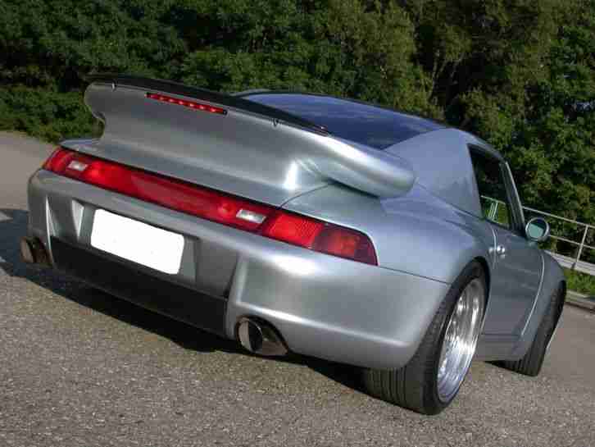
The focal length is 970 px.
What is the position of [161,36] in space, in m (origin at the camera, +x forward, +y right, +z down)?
(29.64, -4.17, -5.74)

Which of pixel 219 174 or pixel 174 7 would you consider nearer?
pixel 219 174

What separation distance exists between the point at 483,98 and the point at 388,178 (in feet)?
130

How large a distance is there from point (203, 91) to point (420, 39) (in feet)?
133

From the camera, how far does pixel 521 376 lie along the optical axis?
620 centimetres

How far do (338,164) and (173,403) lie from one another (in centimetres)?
113

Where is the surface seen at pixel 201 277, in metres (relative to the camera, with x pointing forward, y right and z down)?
(3.84, -0.38, 0.22)

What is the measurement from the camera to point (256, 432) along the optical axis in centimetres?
360

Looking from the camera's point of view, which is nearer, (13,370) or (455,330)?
(13,370)

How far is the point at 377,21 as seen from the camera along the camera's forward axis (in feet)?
99.8

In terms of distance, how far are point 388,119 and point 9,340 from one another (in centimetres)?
209

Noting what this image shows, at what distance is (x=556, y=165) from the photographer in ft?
132

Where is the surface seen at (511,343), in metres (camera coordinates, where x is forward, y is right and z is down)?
(5.46, 1.21, 0.68)

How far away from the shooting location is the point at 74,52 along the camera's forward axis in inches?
1044

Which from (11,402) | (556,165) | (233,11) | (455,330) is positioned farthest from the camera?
(556,165)

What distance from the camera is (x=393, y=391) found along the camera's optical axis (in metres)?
4.25

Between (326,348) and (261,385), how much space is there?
51cm

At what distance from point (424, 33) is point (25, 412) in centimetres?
4147

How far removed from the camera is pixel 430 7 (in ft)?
140

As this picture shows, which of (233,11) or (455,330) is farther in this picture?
(233,11)

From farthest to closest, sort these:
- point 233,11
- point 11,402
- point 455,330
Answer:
point 233,11, point 455,330, point 11,402

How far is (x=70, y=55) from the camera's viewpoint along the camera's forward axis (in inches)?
1040

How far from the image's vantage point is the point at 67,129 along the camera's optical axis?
2472cm
